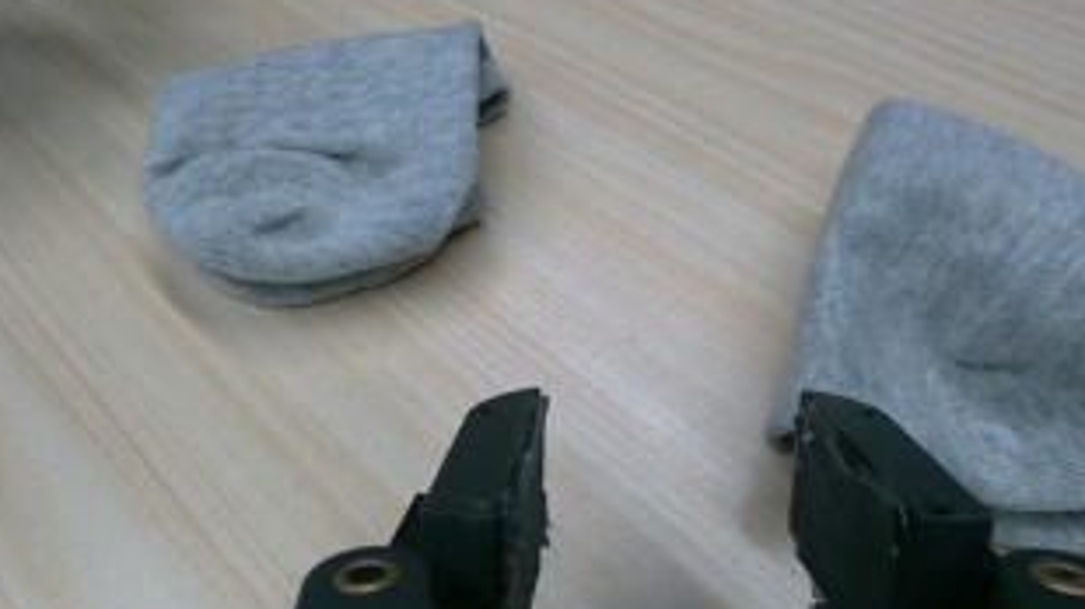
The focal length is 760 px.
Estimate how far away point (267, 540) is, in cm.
13.5
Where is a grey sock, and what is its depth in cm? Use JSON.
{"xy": [309, 173], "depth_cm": 16.6}
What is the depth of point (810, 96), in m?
0.201
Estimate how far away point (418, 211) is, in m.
0.159
